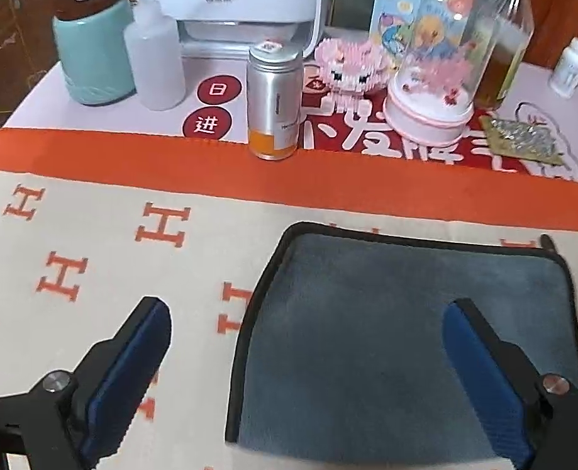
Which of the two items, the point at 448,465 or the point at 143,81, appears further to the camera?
the point at 143,81

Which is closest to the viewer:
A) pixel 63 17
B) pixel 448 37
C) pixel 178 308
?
pixel 178 308

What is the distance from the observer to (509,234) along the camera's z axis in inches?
13.83

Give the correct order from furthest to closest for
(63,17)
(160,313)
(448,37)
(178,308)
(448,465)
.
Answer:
(448,37), (63,17), (178,308), (448,465), (160,313)

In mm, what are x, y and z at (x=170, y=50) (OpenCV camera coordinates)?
(-134, -202, 380)

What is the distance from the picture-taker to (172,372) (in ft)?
0.894

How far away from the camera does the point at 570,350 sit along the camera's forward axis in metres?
0.262

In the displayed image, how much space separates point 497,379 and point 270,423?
0.188 m

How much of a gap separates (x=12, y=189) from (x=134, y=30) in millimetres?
226

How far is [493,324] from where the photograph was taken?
28.6 cm

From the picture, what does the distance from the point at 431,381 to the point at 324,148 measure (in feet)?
0.848

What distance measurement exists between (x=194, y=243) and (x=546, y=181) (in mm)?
407

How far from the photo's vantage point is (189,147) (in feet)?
1.309

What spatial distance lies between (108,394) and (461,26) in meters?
0.499

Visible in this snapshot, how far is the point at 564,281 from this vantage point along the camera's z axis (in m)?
0.298

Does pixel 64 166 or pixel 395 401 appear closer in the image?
pixel 395 401

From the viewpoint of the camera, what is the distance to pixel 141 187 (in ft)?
1.203

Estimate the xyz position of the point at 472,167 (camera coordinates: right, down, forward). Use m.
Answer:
(0.211, -0.075, 0.405)

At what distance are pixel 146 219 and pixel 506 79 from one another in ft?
1.503

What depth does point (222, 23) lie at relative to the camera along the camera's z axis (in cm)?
42.8

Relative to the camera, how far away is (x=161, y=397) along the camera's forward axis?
0.856 ft

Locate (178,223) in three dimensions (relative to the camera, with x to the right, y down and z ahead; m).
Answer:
(-0.101, -0.009, 0.345)

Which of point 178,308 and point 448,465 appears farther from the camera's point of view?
point 178,308
